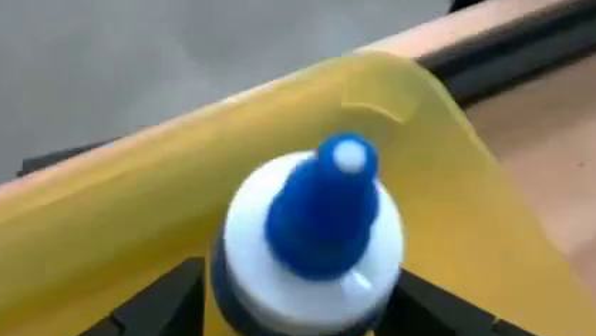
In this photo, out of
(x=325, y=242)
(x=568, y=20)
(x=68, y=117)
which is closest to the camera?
(x=325, y=242)

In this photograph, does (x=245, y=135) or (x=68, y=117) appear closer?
(x=245, y=135)

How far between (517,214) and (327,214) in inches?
5.41

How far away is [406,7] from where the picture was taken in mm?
1256

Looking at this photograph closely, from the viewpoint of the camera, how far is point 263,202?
78mm

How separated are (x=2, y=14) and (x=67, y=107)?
35.1cm

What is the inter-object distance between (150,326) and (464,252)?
0.435 feet

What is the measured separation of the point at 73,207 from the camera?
0.133 m

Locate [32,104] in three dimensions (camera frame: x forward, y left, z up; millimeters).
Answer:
(1070, 645, 155)

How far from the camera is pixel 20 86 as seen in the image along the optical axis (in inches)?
42.81

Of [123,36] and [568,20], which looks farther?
[123,36]

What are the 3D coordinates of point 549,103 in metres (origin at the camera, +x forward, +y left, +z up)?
(0.200, -0.102, 0.026)

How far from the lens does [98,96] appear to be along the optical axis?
109.3 centimetres

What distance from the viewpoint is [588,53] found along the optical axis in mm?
212

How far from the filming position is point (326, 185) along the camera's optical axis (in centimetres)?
6.3

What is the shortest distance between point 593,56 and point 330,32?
1.043 meters

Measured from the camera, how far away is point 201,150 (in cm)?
14.1
